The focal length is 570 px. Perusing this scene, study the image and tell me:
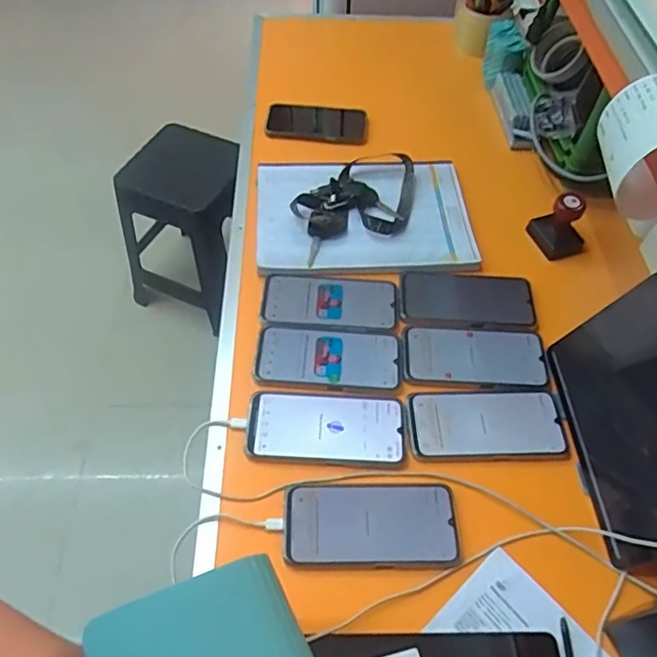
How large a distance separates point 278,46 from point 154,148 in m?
0.52

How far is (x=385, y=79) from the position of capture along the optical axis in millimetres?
1113

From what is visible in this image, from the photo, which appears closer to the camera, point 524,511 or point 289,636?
point 289,636

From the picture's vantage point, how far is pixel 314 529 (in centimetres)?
55.8

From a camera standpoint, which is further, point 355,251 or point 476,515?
point 355,251

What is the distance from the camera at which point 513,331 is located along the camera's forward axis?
0.70 metres

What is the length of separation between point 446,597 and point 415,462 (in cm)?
13.3

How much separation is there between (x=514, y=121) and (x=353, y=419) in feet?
1.90

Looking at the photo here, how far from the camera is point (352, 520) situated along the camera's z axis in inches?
22.22

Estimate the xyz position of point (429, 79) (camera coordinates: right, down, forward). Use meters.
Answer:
(0.196, -0.484, 1.101)

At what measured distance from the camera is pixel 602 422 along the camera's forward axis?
0.68m

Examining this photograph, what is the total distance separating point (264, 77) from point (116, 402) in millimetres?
1132

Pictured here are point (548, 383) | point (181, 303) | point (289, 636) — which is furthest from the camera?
point (181, 303)

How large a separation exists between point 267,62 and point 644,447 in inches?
35.84

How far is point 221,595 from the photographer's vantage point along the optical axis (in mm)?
383

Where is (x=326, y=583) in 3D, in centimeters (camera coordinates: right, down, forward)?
(-0.2, 23.9, 53.0)

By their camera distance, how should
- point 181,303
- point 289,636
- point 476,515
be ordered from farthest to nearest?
point 181,303 > point 476,515 > point 289,636

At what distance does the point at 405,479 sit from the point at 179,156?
3.668 ft

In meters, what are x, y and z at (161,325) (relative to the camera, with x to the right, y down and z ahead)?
(-0.512, -0.010, 1.734)

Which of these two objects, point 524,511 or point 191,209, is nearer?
point 524,511

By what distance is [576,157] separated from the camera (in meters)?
0.80

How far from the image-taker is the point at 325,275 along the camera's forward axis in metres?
0.74

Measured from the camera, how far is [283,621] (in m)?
0.40
